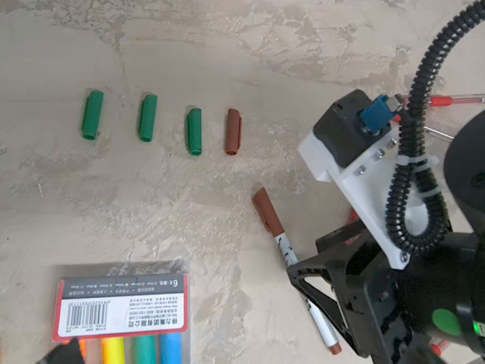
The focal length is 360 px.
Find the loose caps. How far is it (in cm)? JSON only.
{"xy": [146, 117], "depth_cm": 32.3}
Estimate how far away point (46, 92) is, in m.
0.321
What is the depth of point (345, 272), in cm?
21.3
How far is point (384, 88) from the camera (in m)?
0.409
